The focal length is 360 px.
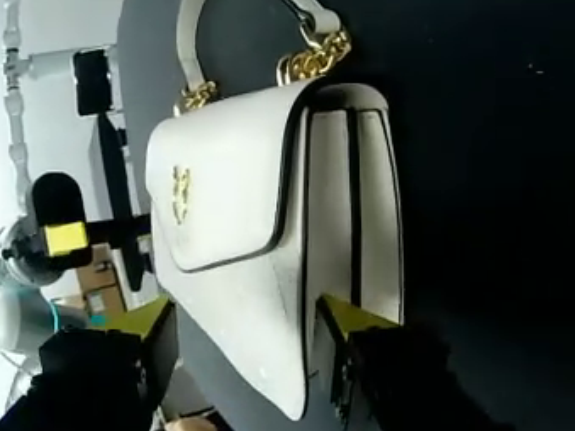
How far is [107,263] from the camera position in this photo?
2.351m

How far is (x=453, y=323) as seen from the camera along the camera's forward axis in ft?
0.422

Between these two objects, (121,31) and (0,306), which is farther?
(121,31)

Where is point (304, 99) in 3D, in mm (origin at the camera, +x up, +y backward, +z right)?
(36, -108, 6)

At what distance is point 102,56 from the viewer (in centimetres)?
142.7

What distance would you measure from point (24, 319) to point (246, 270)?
0.441 metres

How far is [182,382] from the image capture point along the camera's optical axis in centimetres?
269.6

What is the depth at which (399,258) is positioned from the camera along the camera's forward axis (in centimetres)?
13.6

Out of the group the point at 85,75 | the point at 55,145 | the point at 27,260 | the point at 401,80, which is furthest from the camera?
the point at 55,145

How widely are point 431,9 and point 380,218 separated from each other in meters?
0.079

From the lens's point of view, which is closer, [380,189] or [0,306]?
[380,189]

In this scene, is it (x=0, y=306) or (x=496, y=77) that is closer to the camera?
(x=496, y=77)

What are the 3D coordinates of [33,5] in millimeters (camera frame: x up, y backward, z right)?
(1787, -2148, -2207)

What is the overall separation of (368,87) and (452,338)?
104mm

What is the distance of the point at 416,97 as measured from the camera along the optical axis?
0.395 feet

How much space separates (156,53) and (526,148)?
40.1cm

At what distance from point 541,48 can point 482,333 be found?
0.326 ft

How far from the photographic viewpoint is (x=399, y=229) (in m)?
0.135

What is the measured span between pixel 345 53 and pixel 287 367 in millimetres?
124

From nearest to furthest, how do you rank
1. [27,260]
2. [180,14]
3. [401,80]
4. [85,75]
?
[401,80]
[180,14]
[27,260]
[85,75]

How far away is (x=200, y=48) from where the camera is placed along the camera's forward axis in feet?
0.868

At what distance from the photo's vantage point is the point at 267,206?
0.115m

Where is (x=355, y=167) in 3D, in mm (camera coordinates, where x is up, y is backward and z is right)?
(17, -129, 25)
